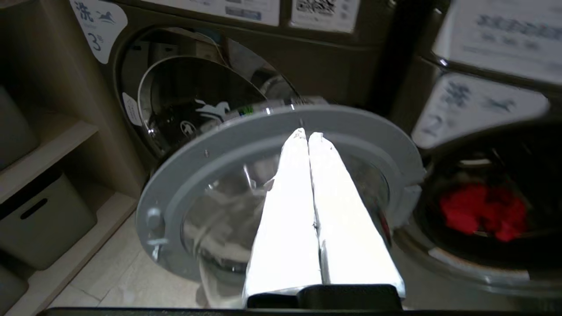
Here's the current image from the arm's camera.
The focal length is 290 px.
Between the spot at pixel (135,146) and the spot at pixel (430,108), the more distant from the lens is the spot at pixel (135,146).
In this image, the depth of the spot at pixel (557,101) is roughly 17 inches.
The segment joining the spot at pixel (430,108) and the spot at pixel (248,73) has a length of 14 inches.
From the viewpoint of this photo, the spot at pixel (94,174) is 48 inches away.
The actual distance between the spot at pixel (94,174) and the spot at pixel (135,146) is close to 18 inches.
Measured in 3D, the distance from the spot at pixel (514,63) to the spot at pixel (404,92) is 6 inches.
